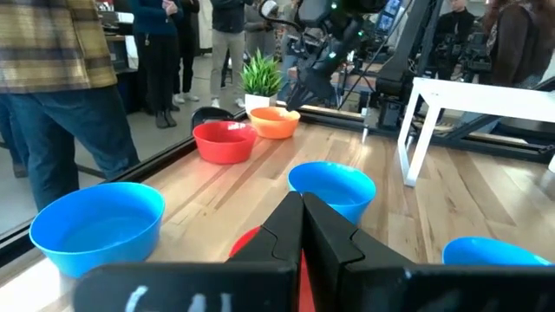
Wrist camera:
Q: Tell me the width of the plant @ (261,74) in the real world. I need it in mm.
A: About 103 millimetres
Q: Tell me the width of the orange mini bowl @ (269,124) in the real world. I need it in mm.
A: About 106 millimetres
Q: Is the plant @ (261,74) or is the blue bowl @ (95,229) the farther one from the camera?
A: The plant
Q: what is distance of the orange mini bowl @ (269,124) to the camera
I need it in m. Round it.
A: About 0.63 metres
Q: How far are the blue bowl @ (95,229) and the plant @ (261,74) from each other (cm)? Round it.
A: About 52 centimetres
